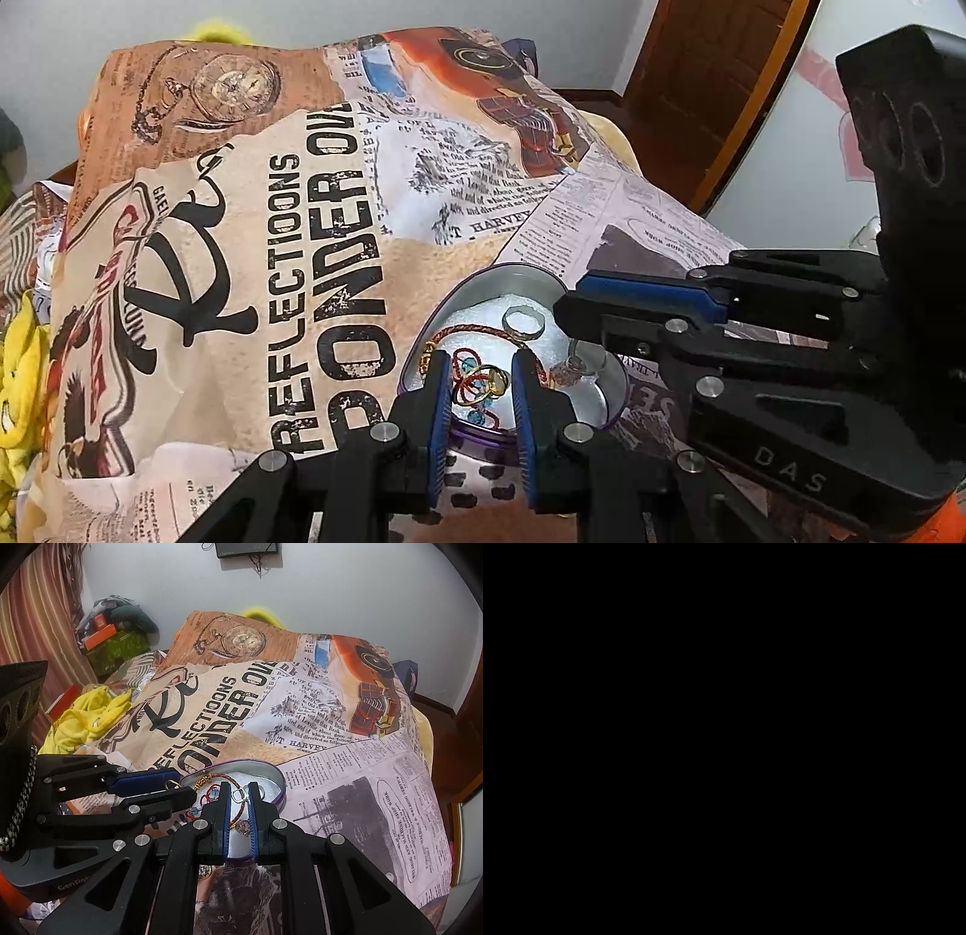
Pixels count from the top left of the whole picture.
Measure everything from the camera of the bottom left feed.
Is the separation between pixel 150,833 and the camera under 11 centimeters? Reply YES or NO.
NO
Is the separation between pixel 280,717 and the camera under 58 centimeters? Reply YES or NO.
YES
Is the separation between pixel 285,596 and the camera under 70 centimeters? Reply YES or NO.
NO
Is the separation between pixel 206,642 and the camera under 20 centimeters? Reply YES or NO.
NO
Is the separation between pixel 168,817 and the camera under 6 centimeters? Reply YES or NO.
NO
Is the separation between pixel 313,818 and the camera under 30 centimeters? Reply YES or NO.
YES
